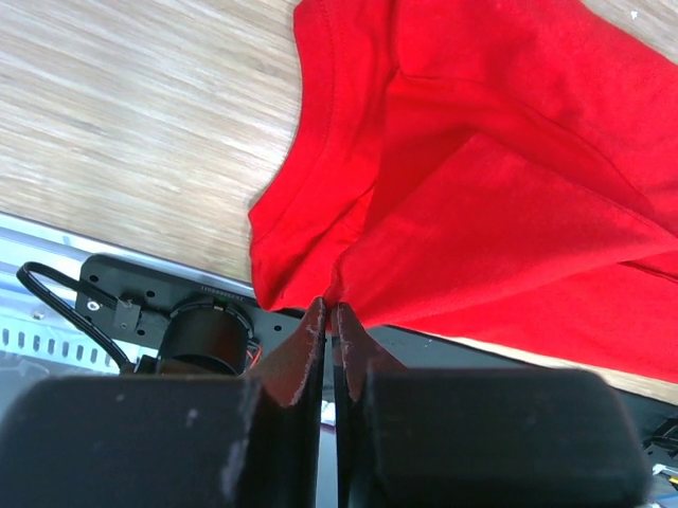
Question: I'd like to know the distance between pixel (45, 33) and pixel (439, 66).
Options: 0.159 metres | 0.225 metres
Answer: 0.225 metres

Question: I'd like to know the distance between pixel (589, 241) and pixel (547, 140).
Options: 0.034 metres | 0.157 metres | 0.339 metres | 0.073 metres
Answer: 0.073 metres

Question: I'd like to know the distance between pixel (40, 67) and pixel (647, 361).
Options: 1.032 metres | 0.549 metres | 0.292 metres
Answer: 0.549 metres

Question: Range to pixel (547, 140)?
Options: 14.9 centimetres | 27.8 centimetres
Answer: 27.8 centimetres

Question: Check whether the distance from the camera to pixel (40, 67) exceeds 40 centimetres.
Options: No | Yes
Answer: No

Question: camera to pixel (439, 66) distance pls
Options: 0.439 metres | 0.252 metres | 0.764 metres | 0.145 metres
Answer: 0.252 metres

